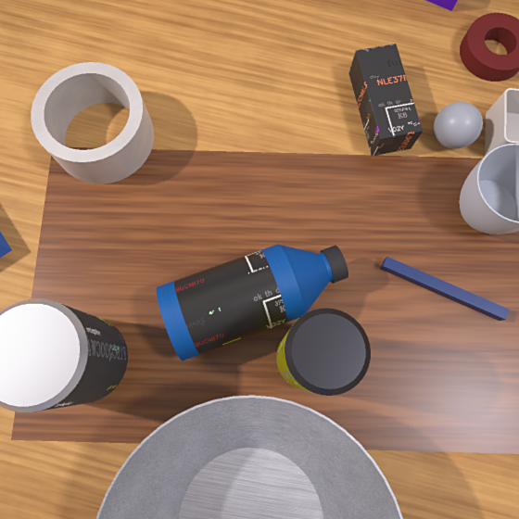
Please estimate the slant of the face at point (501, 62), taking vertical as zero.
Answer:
90°
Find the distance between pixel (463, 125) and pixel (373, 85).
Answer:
3.5 in
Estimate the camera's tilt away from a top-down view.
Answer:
14°
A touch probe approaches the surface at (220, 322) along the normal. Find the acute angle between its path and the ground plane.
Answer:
58°
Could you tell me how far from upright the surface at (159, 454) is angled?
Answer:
27°
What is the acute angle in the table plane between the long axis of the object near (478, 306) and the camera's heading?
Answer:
67°
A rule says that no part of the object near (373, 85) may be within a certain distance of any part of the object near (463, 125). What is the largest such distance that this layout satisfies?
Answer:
0.8 in
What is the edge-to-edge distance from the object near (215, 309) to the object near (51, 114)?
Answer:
4.7 in
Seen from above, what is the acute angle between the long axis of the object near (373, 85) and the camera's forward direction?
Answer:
12°
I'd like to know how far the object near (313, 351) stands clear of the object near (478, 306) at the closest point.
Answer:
3.1 in
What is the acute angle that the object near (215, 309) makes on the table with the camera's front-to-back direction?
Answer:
69°
